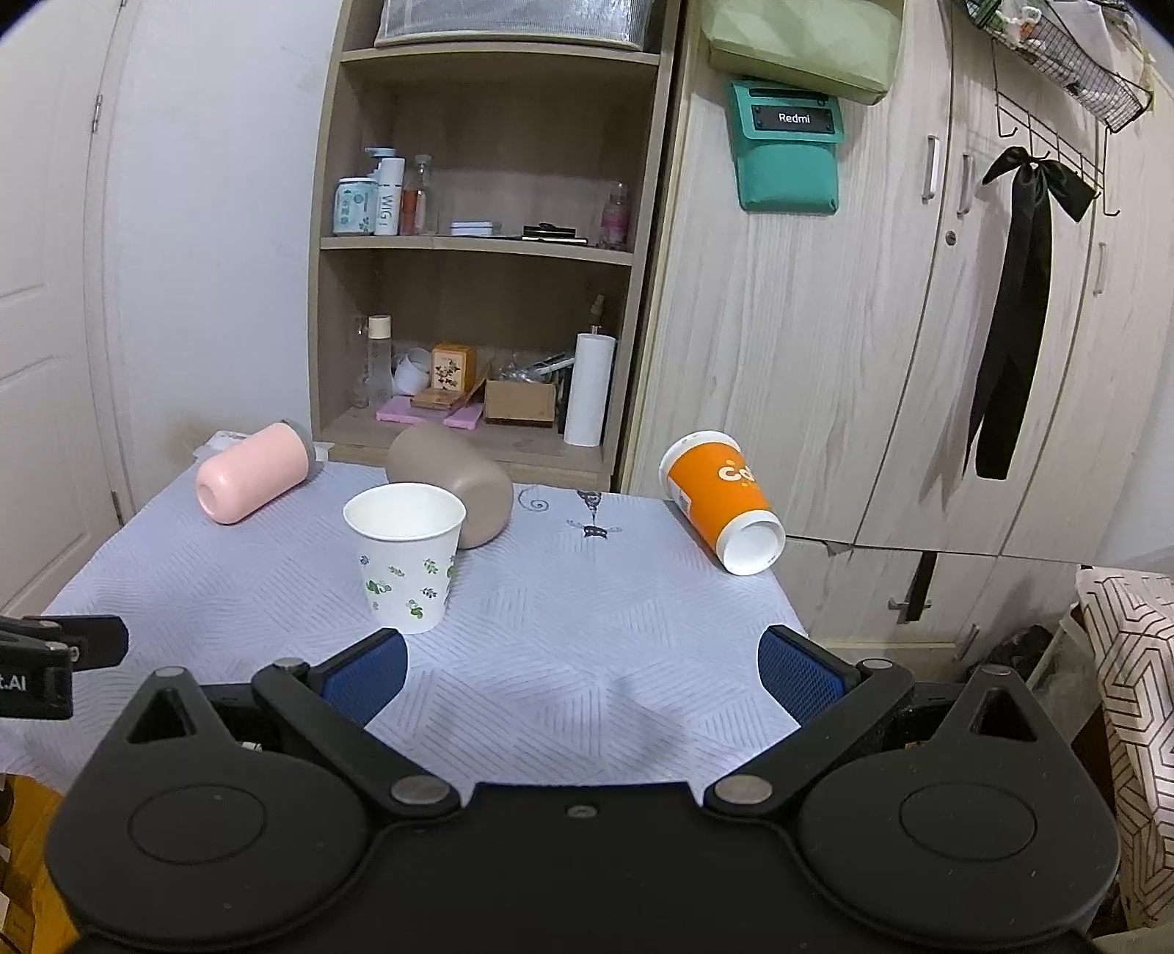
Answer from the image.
The physical width of the orange paper cup at (706,475) comes out to 6.7 centimetres.
In this image, the depth of the orange paper cup at (706,475) is roughly 47.3 centimetres.
In this photo, of the cloth at (593,650) and the wardrobe at (829,343), the more distant one is the wardrobe.
